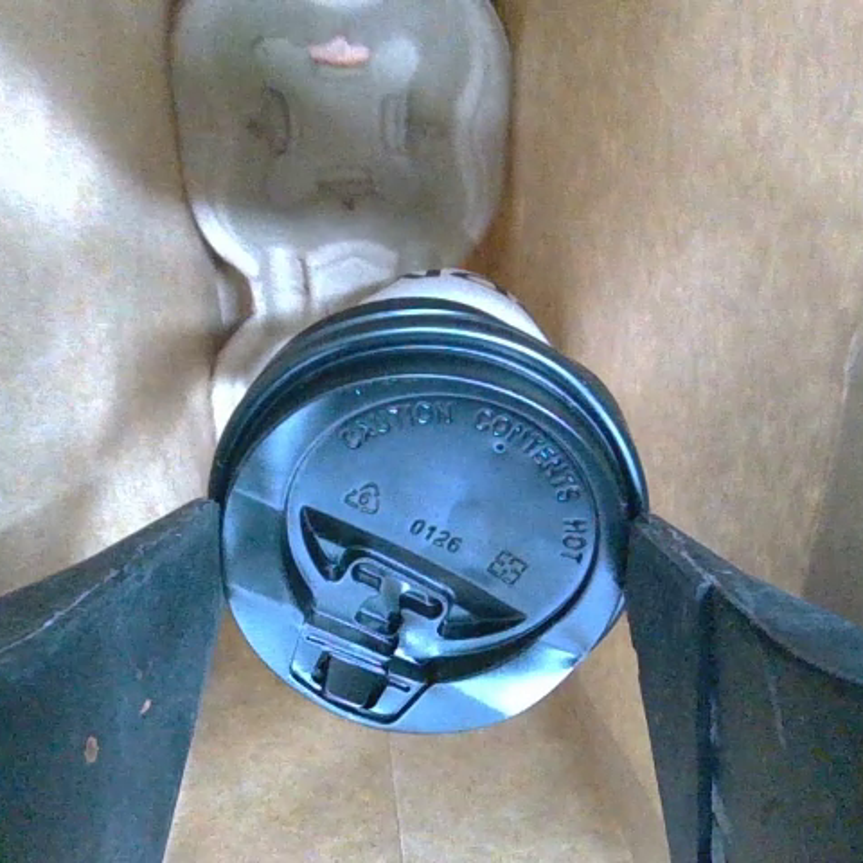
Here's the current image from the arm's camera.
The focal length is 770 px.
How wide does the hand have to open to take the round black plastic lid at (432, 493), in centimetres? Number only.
8.0
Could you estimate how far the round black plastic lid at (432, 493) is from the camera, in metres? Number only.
0.139
